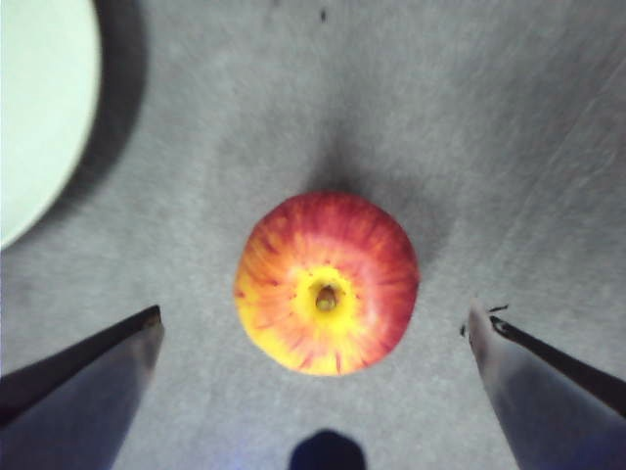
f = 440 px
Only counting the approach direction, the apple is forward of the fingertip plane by 0.024 m.
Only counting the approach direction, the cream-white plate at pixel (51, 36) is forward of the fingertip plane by 0.125 m.
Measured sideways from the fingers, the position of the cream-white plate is 0.133 m left.
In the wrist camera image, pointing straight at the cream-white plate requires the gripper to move up.
